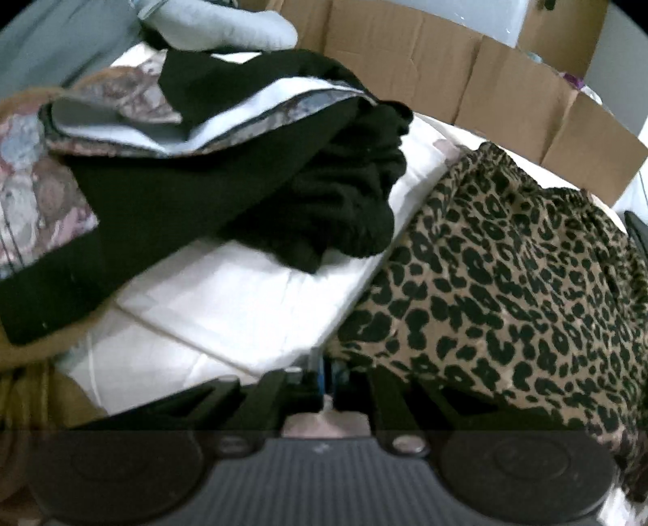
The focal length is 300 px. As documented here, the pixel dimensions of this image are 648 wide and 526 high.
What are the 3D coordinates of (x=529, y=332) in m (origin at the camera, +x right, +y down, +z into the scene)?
(0.161, 0.038, 0.194)

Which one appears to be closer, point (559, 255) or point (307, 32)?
point (559, 255)

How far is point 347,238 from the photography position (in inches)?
6.53

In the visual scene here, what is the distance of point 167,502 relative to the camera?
3.8cm

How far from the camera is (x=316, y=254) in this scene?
185 millimetres

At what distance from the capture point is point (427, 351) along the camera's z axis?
0.174 metres

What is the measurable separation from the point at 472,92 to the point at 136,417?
72.2 cm

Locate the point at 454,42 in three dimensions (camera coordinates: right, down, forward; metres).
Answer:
(0.272, -0.508, 0.431)

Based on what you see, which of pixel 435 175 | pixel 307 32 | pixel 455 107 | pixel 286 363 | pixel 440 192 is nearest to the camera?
pixel 286 363

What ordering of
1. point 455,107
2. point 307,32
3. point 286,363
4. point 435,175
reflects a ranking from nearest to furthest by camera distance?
point 286,363 < point 435,175 < point 307,32 < point 455,107

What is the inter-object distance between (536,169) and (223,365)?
2.161 ft

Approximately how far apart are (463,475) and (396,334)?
0.129 m

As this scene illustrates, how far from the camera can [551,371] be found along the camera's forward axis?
17.5 cm

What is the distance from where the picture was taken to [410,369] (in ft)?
0.532

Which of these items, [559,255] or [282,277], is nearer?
[282,277]

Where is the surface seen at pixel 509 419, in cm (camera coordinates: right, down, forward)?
(4.9, 3.5, 6.2)

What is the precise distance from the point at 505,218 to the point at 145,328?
326 millimetres

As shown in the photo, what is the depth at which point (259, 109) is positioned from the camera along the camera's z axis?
0.126 metres

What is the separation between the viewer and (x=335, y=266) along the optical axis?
202 millimetres

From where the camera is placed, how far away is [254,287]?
183 mm

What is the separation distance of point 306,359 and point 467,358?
0.104 metres

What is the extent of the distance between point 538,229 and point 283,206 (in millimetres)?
285

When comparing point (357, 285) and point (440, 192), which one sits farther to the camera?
point (440, 192)
